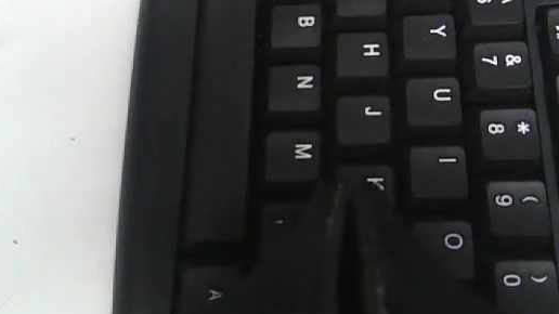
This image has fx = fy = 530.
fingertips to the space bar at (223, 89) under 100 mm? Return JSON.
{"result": true}
